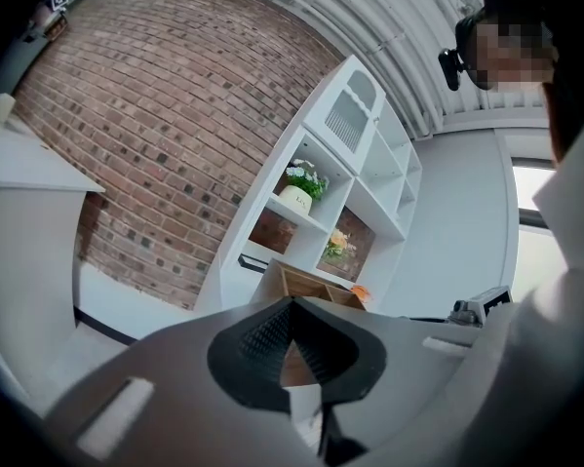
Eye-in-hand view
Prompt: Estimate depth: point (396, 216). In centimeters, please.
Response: about 90.5 centimeters

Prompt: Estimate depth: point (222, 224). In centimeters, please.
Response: about 64.4 centimeters

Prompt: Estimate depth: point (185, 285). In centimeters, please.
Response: about 60.4 centimeters

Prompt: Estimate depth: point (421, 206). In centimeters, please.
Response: about 110.9 centimeters

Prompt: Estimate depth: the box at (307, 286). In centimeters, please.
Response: about 25.4 centimeters

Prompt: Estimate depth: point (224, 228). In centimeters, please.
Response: about 65.0 centimeters

